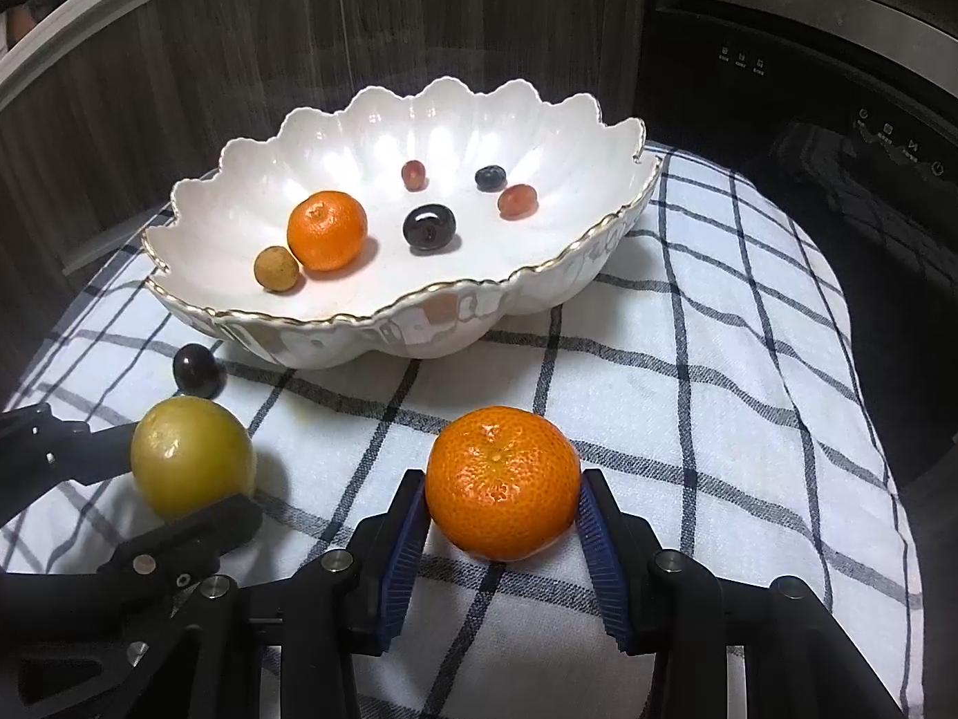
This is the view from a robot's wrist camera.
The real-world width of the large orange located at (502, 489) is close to 4 cm.
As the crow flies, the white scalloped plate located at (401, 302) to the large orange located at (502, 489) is 6 cm.
